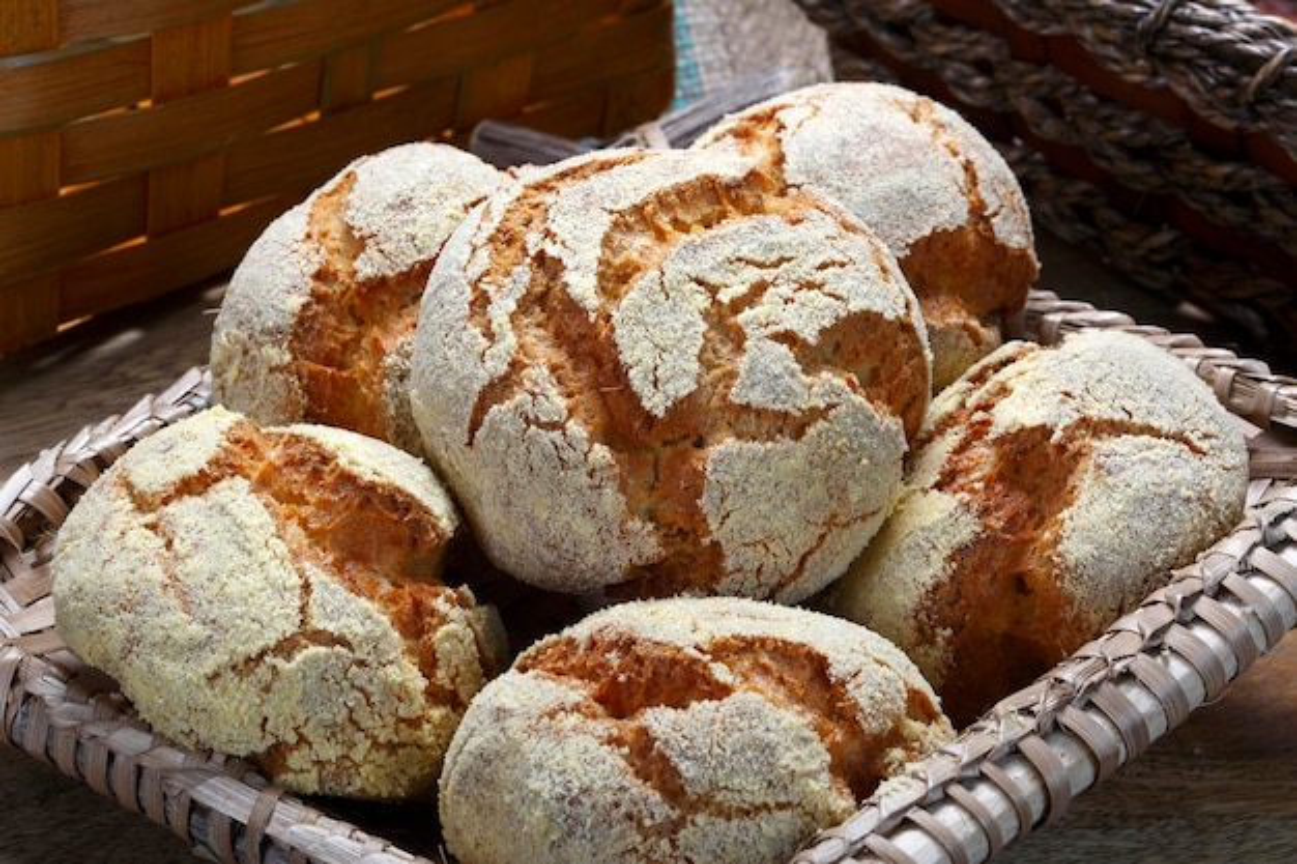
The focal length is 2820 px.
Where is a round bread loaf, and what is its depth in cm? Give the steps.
Location: (668, 380)
Endpoints: (415, 338), (920, 417)
Size in pixels = sqrt((920 - 415)^2 + (417 - 338)^2) = 511 px
Real size: about 11.5 cm
Depth = focal length * real size / size in pixels = 2820 * 11.5 / 511 = 63.5 cm
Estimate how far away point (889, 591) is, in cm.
65.3
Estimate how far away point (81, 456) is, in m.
0.72
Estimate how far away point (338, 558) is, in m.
0.63
